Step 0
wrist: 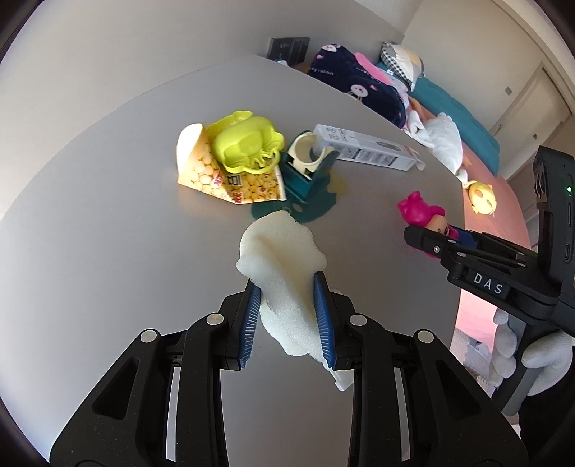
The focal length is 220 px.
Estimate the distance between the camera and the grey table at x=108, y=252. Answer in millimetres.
Around 128 mm
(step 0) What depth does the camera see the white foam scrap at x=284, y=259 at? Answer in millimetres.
Around 114 mm
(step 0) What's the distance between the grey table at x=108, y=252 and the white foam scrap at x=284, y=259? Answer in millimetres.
Around 137 mm
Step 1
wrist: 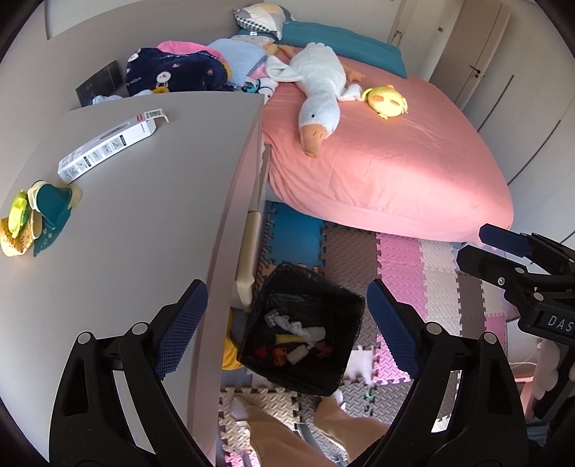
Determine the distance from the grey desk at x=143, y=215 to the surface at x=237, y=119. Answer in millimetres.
Around 166 mm
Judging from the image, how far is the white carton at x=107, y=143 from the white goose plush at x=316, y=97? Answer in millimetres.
Around 678 mm
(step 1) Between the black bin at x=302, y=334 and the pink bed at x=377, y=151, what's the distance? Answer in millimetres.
Around 736 mm
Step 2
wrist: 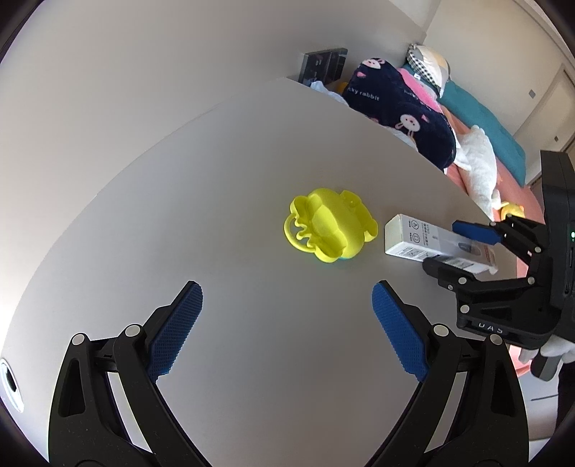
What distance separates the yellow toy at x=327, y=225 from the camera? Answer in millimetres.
Around 145 mm
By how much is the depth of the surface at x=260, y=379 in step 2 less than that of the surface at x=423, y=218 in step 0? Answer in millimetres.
44 mm
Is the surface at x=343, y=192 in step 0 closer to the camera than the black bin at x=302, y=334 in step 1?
Yes
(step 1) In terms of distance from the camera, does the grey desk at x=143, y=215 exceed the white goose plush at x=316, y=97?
No
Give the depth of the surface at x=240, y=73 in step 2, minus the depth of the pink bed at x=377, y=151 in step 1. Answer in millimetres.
-511 mm
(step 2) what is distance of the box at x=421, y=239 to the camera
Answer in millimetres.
Around 159 mm
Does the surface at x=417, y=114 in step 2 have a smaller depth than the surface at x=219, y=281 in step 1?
No
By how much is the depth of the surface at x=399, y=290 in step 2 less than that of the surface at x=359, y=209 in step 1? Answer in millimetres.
760 mm
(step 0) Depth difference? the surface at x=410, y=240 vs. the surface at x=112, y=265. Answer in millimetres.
Around 40 mm
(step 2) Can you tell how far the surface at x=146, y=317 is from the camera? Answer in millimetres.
Around 120 mm
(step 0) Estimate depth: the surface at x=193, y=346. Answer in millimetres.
Around 62 mm
